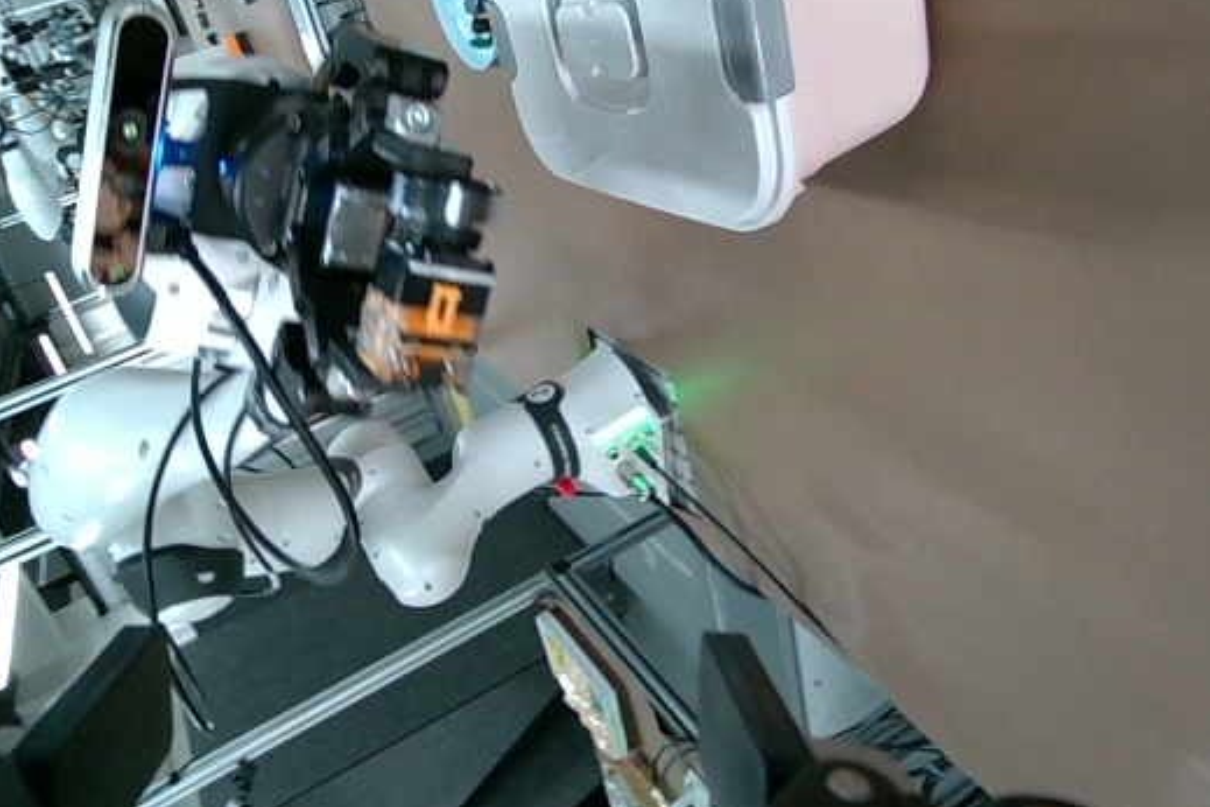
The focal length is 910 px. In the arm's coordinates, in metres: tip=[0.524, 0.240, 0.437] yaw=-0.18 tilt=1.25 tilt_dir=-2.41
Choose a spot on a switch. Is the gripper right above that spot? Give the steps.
Switch: pixel (423, 302)
Spot straight below the gripper: right of the image
Offset right in the image ~ -0.139 m
Offset up in the image ~ -0.095 m
Image right, in the arm's axes = (cos(yaw), sin(yaw)) = (cos(-0.18), sin(-0.18)) = (0.984, -0.179)
Image up, in the arm's axes = (-sin(yaw), cos(yaw)) = (0.179, 0.984)
Move = offset right * image right + offset up * image up = -0.139 * (0.984, -0.179) + (-0.095) * (0.179, 0.984) = (-0.154, -0.069) m
Goal = tip + move = (0.524, 0.240) + (-0.154, -0.069) = (0.370, 0.171) m
Length of the move = sqrt((-0.154)**2 + (-0.069)**2) = 0.169 m
Lined up (within 0.02 m)? 0.169 >= 0.02, so no
